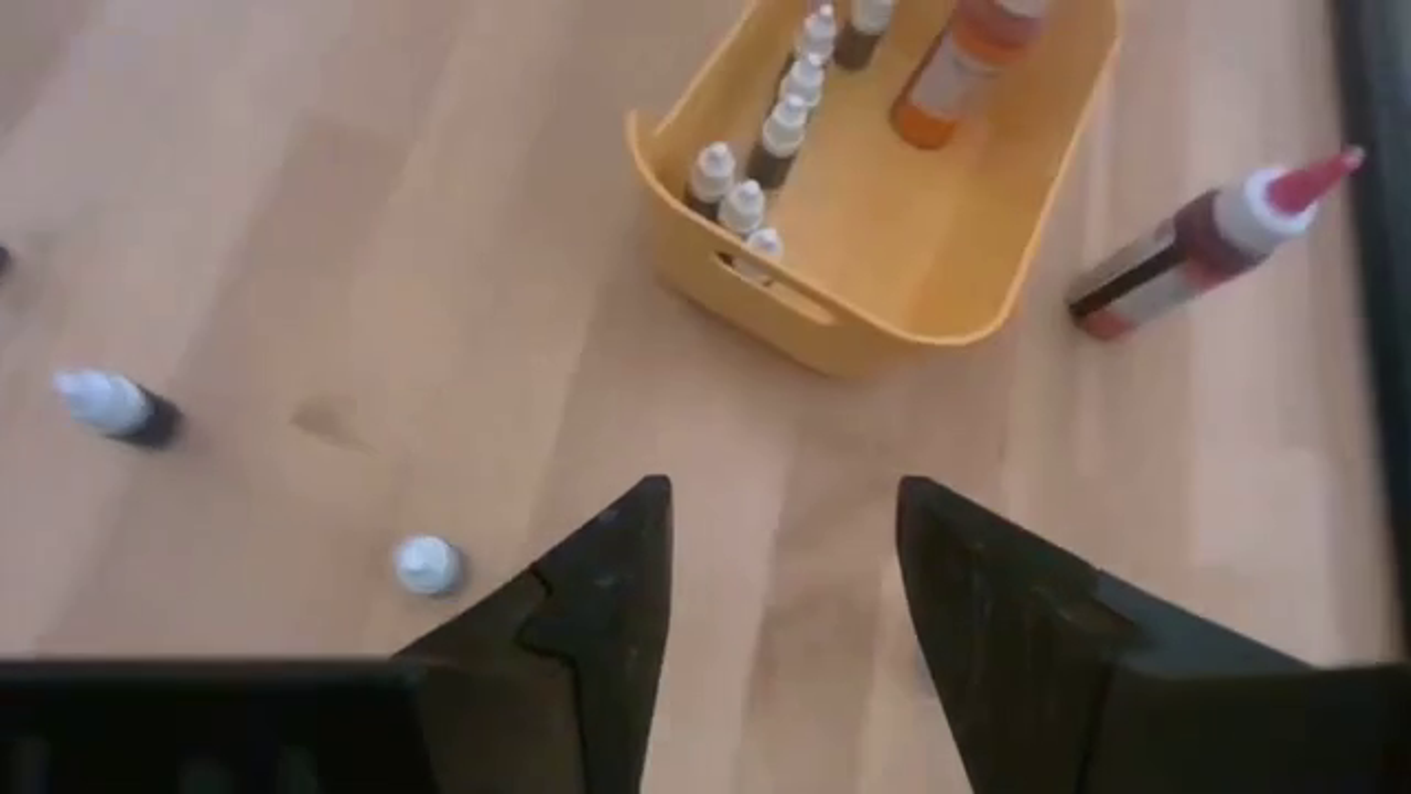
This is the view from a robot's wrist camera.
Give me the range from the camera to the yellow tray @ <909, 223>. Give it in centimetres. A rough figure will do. 33cm.
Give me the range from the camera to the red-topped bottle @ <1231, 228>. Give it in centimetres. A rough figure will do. 26cm.
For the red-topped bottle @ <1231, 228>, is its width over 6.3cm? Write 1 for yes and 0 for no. 0
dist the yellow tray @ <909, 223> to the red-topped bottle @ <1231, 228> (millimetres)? 123mm.
